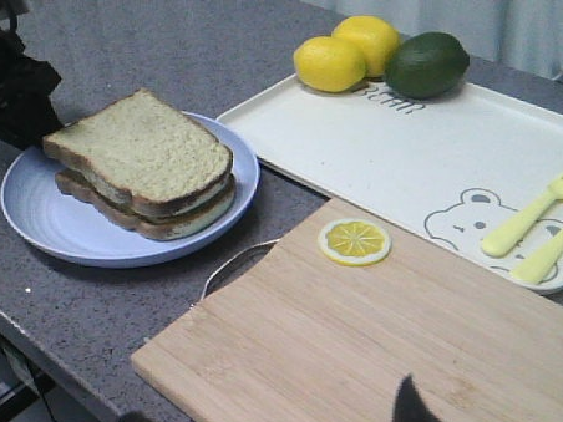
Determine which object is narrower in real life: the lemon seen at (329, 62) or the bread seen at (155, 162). lemon
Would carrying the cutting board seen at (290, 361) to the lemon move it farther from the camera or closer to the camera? farther
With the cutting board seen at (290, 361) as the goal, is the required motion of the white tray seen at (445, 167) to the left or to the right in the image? left
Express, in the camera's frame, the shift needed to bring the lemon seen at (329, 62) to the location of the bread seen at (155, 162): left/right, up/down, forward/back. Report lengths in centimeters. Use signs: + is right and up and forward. (-16.3, -13.7, -15.1)
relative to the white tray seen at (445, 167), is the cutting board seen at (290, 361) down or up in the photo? down
